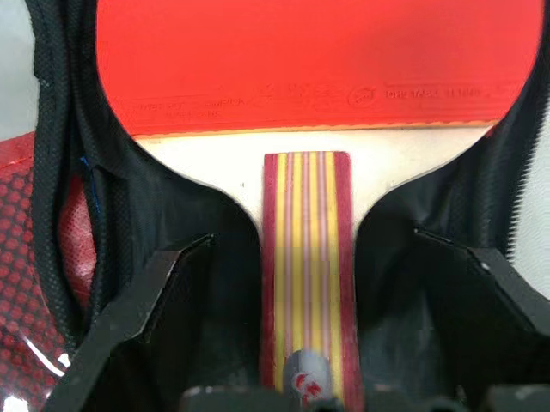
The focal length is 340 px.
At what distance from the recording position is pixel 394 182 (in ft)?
0.32

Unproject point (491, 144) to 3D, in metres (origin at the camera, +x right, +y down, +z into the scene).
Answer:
(0.072, -0.020, 0.110)

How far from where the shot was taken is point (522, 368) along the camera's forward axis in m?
0.06

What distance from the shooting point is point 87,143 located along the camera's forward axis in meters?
0.11

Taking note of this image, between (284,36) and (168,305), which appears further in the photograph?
(284,36)

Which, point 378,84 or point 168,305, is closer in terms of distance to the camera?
point 168,305

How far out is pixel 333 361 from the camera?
78 millimetres

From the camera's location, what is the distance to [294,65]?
10.4 cm

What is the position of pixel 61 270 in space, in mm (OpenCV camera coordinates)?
(-64, 20, 103)

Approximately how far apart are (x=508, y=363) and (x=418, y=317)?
0.04 m

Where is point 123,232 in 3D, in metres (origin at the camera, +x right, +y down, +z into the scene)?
(-0.046, 0.008, 0.106)

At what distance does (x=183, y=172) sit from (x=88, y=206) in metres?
0.03

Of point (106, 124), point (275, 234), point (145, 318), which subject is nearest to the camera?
point (145, 318)

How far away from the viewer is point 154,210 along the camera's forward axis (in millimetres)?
110

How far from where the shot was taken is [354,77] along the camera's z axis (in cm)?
10.2

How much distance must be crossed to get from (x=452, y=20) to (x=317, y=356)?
0.346ft

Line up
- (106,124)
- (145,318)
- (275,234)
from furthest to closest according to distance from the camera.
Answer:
(106,124) → (275,234) → (145,318)

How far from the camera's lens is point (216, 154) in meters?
0.10

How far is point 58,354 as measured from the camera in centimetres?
10.4

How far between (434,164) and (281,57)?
5.6 cm

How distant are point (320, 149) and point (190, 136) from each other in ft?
0.13

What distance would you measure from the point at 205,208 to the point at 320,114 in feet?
0.15
